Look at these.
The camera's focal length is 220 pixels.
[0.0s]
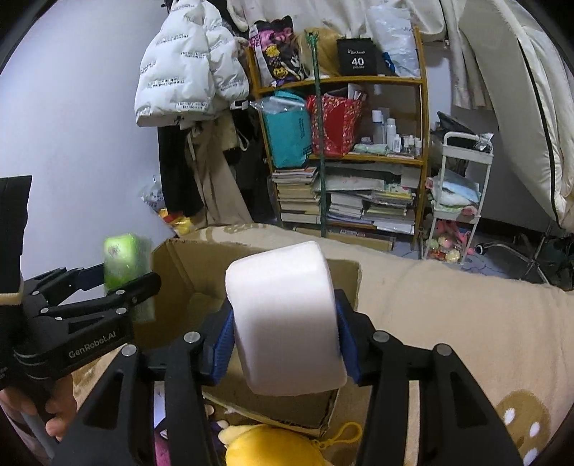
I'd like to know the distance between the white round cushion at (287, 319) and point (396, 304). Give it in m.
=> About 0.235 m.
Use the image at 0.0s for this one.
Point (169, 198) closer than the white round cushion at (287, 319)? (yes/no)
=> No.
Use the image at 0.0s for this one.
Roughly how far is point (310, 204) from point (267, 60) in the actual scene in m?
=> About 0.670 m.
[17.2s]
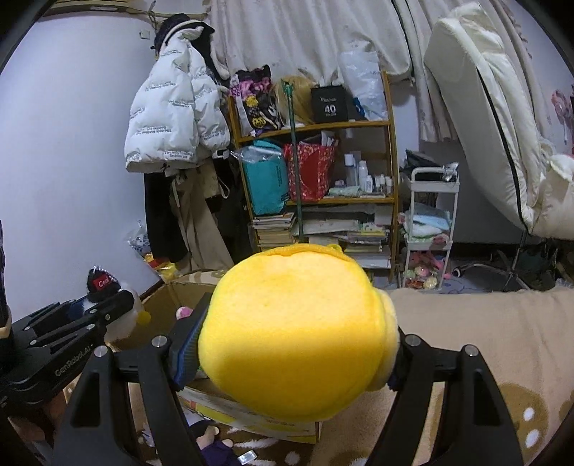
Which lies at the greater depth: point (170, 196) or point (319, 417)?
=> Point (170, 196).
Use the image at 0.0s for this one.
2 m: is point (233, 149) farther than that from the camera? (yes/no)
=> No.
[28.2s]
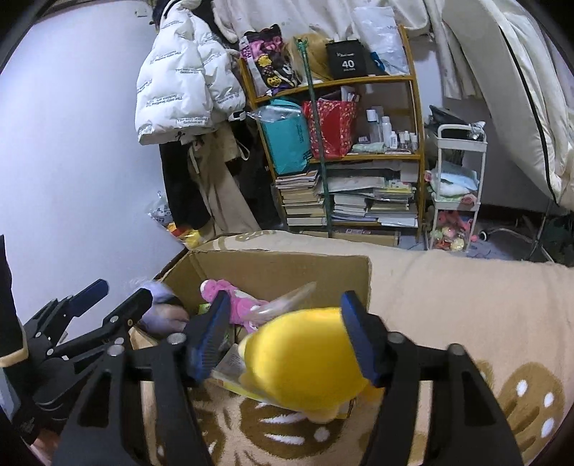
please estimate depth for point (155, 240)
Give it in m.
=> About 1.085 m.
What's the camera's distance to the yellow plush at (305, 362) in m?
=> About 0.105 m.
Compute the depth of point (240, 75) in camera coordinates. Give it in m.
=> About 0.746 m.
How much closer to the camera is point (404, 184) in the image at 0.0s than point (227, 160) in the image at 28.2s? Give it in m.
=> 0.131 m.
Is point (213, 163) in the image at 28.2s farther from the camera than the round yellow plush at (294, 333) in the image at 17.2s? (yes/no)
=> Yes.
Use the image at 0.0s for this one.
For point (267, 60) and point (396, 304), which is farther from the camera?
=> Point (267, 60).
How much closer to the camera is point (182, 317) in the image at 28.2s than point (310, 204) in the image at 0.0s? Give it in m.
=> 0.800 m.
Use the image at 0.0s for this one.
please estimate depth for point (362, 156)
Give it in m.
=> About 0.797 m.
